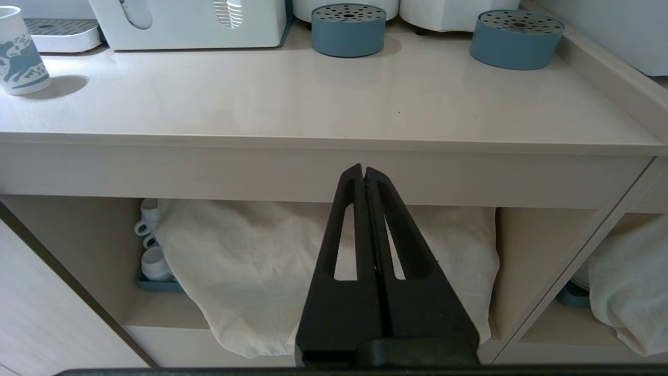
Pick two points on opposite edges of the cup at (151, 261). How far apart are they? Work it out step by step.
Physical size ≈ 7.3 cm
Edge pixels: (147, 250), (160, 280)
Apparent size = √((160 - 147)² + (280 - 250)²) = 33 px
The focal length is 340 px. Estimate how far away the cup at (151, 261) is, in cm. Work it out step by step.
Depth = focal length × physical size / apparent size = 340 × 7.3 / 33 = 75.2 cm
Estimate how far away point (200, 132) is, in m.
0.369
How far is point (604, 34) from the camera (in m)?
0.499
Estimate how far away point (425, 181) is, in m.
0.395
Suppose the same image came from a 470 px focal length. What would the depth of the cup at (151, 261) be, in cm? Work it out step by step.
Depth = focal length × physical size / apparent size = 470 × 7.3 / 33 = 104.0 cm
